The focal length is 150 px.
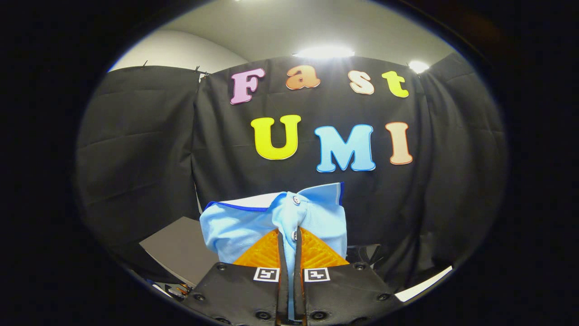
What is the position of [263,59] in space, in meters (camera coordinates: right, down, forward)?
(-0.225, -0.917, 0.791)

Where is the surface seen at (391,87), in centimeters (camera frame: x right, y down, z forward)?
(66.1, -60.3, 66.1)

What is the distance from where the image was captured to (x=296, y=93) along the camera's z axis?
2.690 feet

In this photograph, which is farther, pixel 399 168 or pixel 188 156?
pixel 188 156

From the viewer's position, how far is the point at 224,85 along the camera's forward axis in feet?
2.740

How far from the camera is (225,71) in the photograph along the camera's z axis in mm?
815

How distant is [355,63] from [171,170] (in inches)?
59.00

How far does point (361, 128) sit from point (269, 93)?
0.631 metres

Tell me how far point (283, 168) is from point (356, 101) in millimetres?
661

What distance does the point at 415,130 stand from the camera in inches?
25.99

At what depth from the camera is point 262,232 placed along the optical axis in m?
0.128

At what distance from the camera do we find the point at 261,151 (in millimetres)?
888

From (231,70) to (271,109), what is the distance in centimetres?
56.9

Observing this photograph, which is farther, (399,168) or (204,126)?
(204,126)

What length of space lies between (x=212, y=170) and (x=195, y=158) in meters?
0.171

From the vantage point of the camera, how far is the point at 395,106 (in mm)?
686

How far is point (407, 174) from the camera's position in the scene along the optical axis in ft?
2.329

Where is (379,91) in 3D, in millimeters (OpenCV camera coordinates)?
(552, -549, 697)

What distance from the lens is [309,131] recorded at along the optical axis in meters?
0.838

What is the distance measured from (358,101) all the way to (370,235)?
101.5 cm
